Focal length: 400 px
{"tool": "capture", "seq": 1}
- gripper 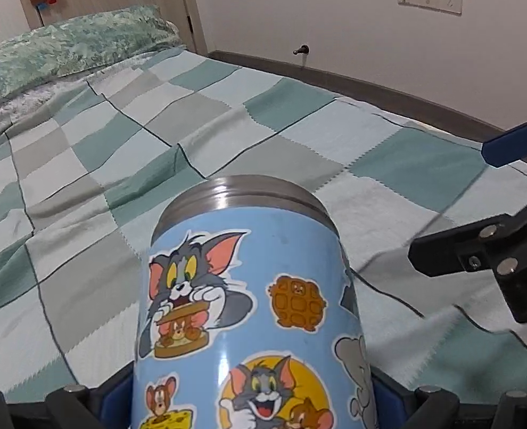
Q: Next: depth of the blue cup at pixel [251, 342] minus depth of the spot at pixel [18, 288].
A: -9.6 inches
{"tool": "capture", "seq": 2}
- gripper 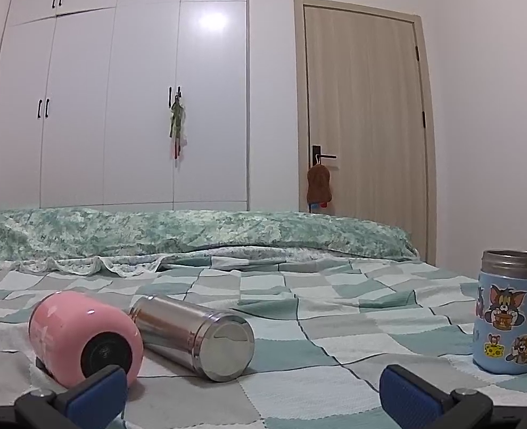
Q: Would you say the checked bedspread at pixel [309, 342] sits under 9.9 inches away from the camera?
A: no
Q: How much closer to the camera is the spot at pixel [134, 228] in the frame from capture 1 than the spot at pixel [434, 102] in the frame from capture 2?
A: 84.7 inches
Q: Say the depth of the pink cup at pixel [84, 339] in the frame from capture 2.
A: 10.7 inches
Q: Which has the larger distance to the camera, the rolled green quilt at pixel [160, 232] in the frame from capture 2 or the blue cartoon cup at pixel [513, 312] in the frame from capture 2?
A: the rolled green quilt
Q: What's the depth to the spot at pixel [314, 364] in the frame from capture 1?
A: 3.8 inches
